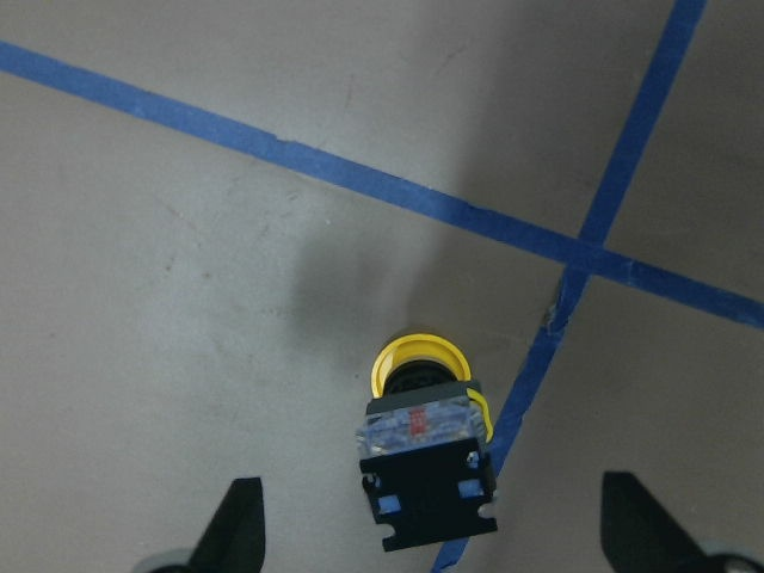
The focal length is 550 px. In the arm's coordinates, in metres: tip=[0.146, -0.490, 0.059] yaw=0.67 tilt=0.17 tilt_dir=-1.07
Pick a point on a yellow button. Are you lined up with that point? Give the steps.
Yellow button: at (424, 448)
Where the gripper would land: (428, 486)
Error right in the image ~ -0.001 m
Error up in the image ~ 0.019 m
Image right, in the arm's axes = (cos(yaw), sin(yaw)) = (cos(0.67), sin(0.67)) = (0.784, 0.621)
Image up, in the arm's axes = (-sin(yaw), cos(yaw)) = (-0.621, 0.784)
Move = error right * image right + error up * image up = -0.001 * (0.784, 0.621) + 0.019 * (-0.621, 0.784) = (-0.013, 0.014) m
New position = tip + move = (0.146, -0.490) + (-0.013, 0.014) = (0.133, -0.476) m
Length of the move = sqrt((-0.013)**2 + 0.014**2) = 0.019 m
Lined up (within 0.02 m)? 0.019 < 0.02, so yes
